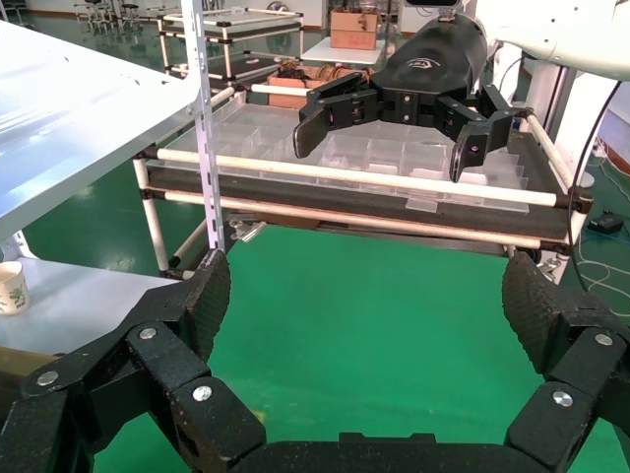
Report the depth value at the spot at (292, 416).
About 20.4 inches
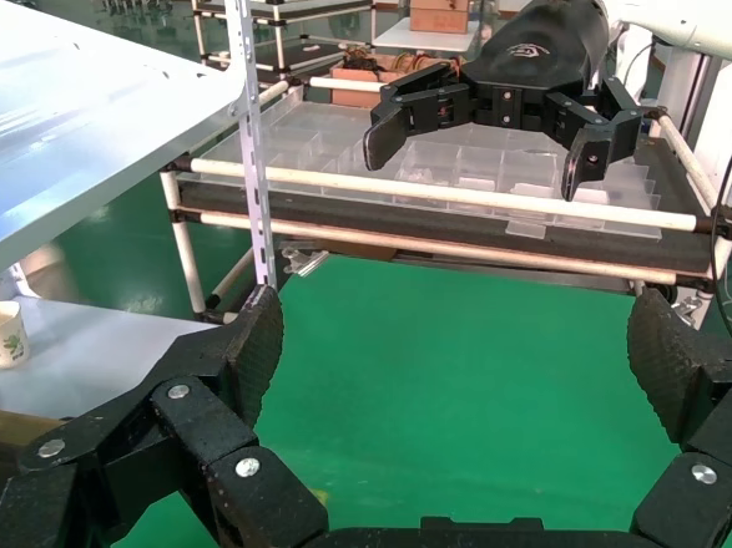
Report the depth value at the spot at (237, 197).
About 44.4 inches
